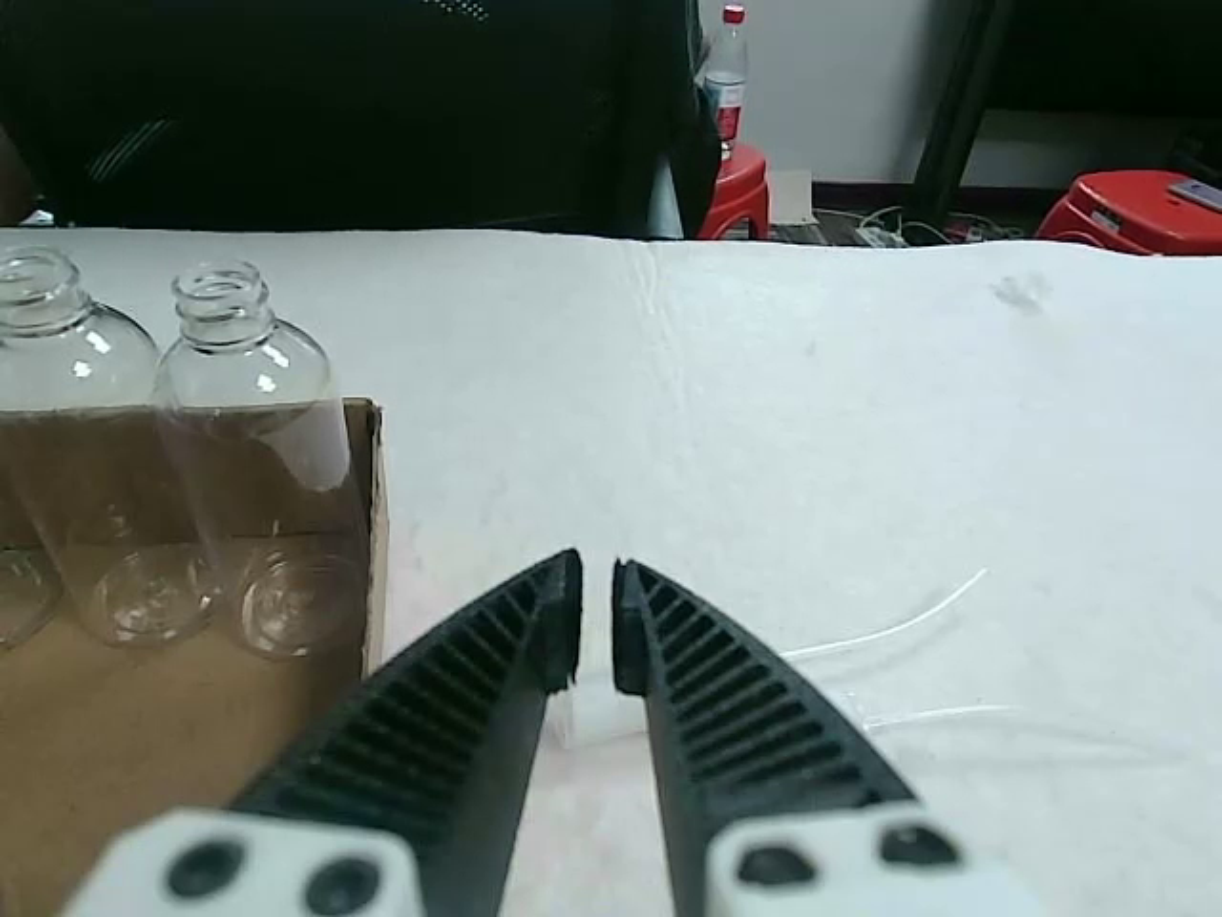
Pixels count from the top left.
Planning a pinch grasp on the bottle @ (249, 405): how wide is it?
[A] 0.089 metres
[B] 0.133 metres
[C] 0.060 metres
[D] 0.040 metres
D
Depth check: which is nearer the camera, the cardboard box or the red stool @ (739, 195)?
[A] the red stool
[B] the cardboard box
B
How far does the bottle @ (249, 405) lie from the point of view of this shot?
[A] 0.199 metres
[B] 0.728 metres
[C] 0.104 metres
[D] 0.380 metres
A
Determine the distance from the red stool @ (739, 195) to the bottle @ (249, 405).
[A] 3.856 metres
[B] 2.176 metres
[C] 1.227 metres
C
